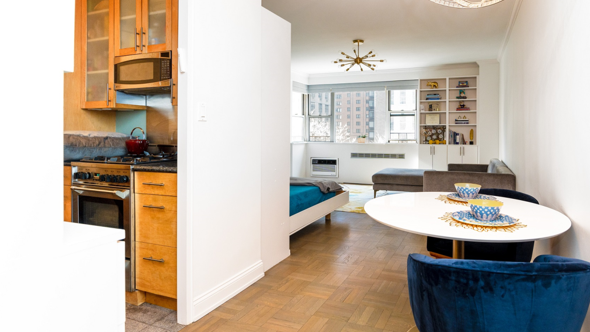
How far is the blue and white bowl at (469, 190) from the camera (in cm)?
199.7
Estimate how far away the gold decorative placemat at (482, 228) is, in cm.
148.6
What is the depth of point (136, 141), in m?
3.01
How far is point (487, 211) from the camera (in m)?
1.57
